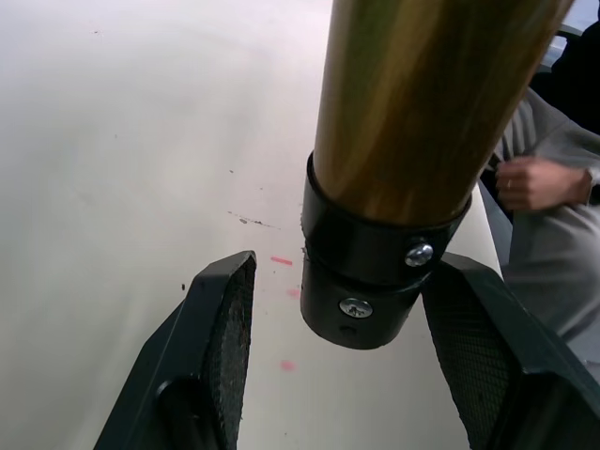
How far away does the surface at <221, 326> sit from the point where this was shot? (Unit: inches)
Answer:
2.6 inches
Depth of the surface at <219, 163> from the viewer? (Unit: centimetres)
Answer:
22.4 centimetres
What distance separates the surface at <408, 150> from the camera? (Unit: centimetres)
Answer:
5.5 centimetres
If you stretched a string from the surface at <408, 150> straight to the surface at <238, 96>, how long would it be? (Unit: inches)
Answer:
9.6 inches
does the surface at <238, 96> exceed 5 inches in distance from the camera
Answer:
yes
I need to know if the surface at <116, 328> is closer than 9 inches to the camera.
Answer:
yes
